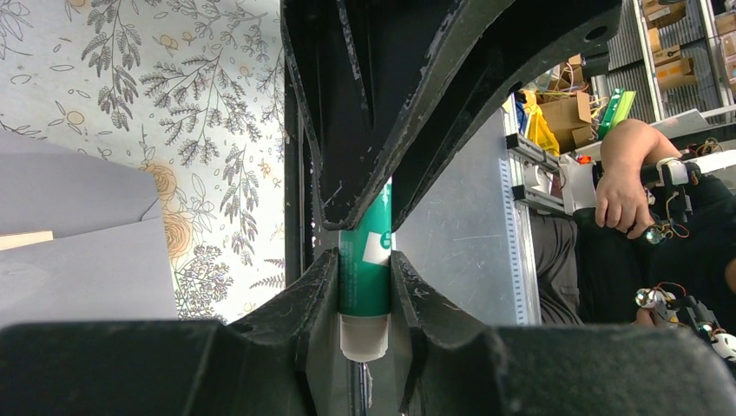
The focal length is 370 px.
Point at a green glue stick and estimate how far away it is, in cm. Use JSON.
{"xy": [364, 242], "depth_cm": 13.1}
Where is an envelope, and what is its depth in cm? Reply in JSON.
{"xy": [93, 275], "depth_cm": 24.6}
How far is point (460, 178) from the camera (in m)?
0.617
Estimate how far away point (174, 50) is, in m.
0.310
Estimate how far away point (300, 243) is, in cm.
37.2
